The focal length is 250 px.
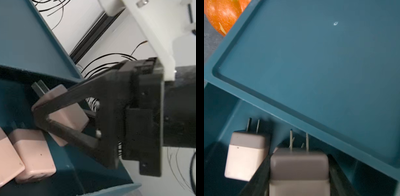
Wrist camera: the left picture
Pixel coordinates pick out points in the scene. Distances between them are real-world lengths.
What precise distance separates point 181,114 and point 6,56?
14.4cm

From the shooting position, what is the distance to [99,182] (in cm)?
28.7

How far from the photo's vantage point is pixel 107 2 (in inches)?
7.83

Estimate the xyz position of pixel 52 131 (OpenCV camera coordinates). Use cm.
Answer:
(-4.0, 2.7, 21.7)

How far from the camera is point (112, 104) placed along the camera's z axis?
0.185 m

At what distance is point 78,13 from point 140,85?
28.24 inches

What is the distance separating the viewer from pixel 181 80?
0.199 meters

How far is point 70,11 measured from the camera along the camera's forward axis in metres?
0.810

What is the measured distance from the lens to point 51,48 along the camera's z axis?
314 millimetres

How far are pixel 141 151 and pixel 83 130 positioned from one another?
0.090 metres

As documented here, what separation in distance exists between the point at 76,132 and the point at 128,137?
1.85 inches

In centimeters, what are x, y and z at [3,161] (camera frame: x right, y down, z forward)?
(-7.7, 5.0, 19.2)

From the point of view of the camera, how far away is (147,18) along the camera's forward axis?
0.198m

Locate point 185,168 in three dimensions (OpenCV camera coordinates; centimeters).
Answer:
(21.6, 18.1, 76.6)

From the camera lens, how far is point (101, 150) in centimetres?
19.7

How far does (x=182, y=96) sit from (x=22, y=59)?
136 millimetres

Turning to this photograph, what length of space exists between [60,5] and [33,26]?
1.569 feet

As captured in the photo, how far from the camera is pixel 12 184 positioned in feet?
0.714
